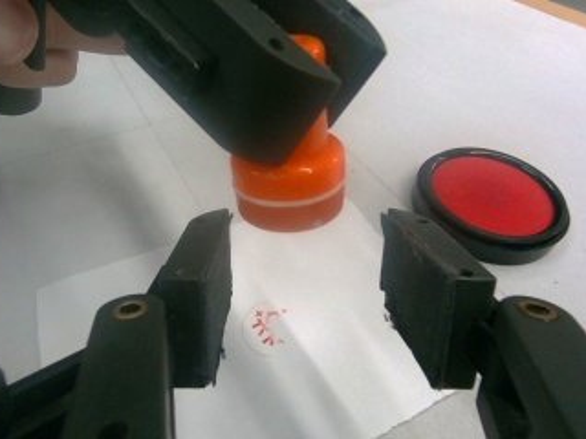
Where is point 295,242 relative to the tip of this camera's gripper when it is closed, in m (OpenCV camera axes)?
(-0.002, 0.004, 0.070)

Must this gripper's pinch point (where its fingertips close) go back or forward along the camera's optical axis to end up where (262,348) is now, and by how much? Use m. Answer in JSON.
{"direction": "forward", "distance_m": 0.034}

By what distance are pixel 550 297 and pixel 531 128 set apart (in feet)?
0.427

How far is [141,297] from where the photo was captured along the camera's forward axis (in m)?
0.068

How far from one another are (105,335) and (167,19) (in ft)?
0.176

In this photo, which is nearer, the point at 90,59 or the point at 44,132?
the point at 44,132

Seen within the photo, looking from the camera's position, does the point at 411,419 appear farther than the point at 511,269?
No

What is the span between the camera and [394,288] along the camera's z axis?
0.305 feet

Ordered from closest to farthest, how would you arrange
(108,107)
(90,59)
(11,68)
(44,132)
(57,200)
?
(11,68) → (57,200) → (44,132) → (108,107) → (90,59)

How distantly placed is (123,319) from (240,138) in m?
0.038

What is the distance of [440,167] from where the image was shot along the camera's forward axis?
20.7 centimetres

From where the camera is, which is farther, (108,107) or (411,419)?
(108,107)

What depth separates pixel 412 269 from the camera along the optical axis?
0.271ft

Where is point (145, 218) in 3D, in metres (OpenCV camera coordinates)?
(-0.071, 0.000, 0.187)

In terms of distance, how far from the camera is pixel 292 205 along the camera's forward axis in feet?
0.278

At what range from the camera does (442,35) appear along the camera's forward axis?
34.5 cm

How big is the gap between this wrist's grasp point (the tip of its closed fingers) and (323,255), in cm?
6.7

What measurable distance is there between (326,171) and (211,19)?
3.6cm

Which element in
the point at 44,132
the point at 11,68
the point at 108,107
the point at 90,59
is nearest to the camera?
the point at 11,68

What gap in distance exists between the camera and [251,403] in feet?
0.439

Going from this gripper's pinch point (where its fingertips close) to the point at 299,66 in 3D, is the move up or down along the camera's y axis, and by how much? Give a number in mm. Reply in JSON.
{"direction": "up", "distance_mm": 31}

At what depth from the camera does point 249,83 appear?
0.066 meters

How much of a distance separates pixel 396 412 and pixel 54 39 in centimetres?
16.8

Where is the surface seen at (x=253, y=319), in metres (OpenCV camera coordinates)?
(-0.016, 0.039, 0.155)

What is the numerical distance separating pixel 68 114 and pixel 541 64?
0.344 metres

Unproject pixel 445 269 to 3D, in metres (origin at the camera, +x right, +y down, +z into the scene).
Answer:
(0.027, 0.009, 0.071)

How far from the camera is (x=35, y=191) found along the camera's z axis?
0.642 ft
